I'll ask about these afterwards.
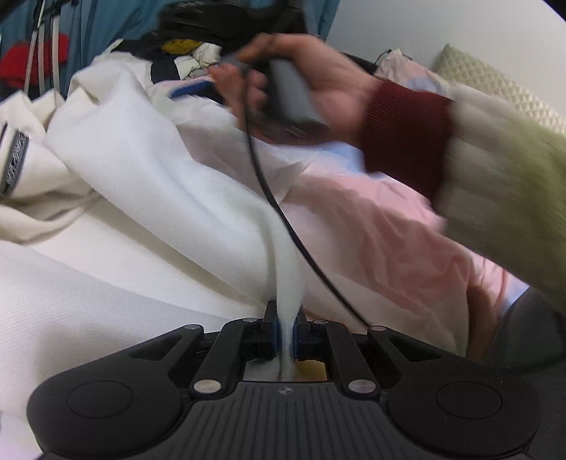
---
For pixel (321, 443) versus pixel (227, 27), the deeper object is pixel (227, 27).
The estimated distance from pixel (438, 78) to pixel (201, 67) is 1012 millimetres.
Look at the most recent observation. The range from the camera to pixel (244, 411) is 52 millimetres.
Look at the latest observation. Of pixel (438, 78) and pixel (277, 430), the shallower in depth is pixel (277, 430).
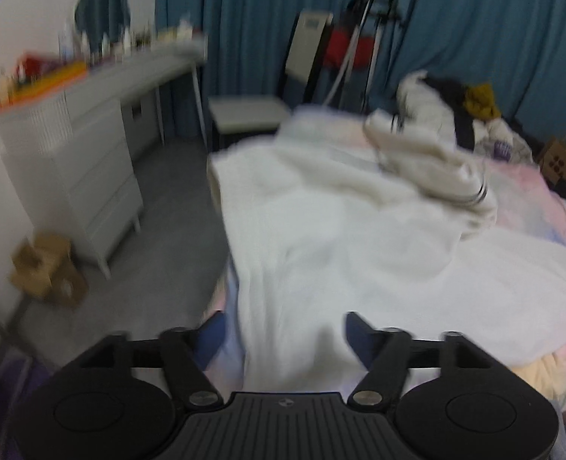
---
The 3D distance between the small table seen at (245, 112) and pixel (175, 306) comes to 994 millimetres.
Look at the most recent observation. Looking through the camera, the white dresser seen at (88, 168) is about 856 millimetres away.
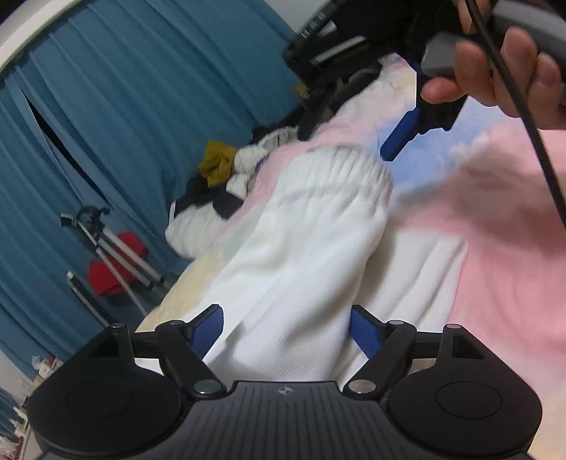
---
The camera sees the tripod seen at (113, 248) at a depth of 1068 millimetres.
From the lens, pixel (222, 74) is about 1308 millimetres away.
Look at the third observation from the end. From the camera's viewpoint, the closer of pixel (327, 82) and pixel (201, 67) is pixel (327, 82).
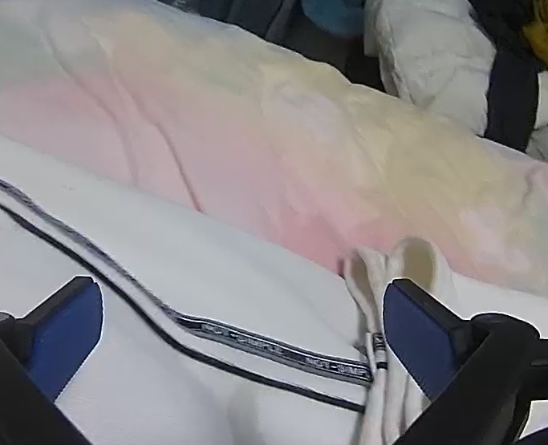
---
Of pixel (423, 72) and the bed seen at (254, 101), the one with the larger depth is pixel (423, 72).
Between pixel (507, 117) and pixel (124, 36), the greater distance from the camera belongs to pixel (507, 117).
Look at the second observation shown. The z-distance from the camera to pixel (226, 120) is 1256 millimetres.
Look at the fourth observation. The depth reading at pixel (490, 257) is 522 millimetres.
